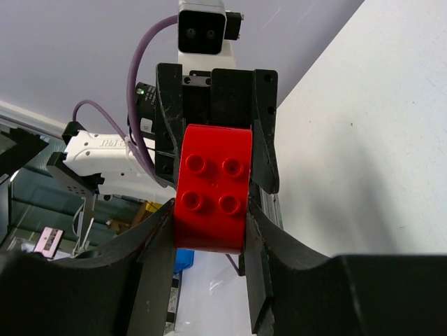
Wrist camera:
is the point at (36, 231) behind the red lego at (213, 189) depth-wise
yes
The point at (190, 168) and the point at (140, 191): how much farther off is the second one? (Unit: centimetres) Tell me briefly.
40.4 centimeters behind.
How far from the red lego at (213, 189) is the point at (301, 215)? (Unit: centimetres) Answer in a sentence.
It comes to 40.5 centimeters.
Determine whether the point at (236, 175) is positioned at a distance of less than 30 centimeters from the camera.
yes
